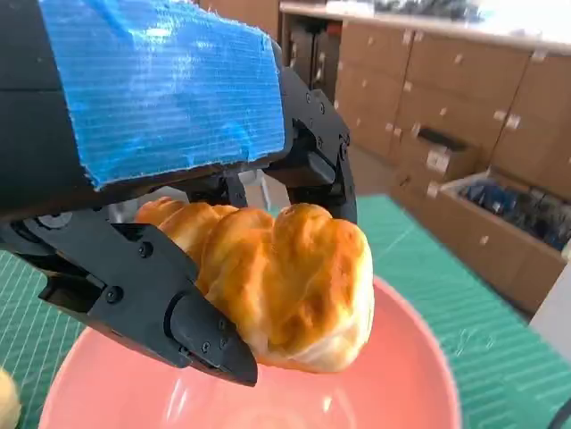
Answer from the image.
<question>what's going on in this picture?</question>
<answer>a black robot gripper with blue tape on it is holding a golden-brown piece of bread over a pink bowl on a green mat, with brown drawers in the background.</answer>
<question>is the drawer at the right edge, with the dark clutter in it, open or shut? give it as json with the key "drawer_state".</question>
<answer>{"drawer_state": "open"}</answer>
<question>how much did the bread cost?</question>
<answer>can't tell from the photo</answer>
<question>How far does the pink bowl at (393,393) lie from the point of view of this shot? No need to be exact. Write numbers in words.</question>
<answer>Twenty-one centimetres</answer>
<question>Find the depth of the surface at (539,171). No need to be exact. Write numbers in words.</question>
<answer>One hundred fifty-one centimetres</answer>
<question>farther from camera: the surface at (393,189) or the surface at (541,415)?</question>
<answer>The surface at (393,189)</answer>
<question>Is the surface at (147,408) nearer than 40 centimetres to the camera or not? Yes or no?</question>
<answer>Yes</answer>
